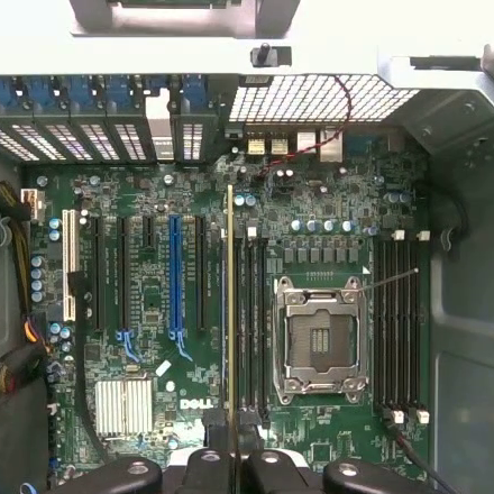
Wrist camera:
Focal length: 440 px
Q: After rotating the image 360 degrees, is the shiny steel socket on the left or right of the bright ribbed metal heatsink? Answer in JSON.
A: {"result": "right"}
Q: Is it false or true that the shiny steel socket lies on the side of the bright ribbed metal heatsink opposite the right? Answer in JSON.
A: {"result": "false"}
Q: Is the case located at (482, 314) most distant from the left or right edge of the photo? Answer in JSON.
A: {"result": "left"}
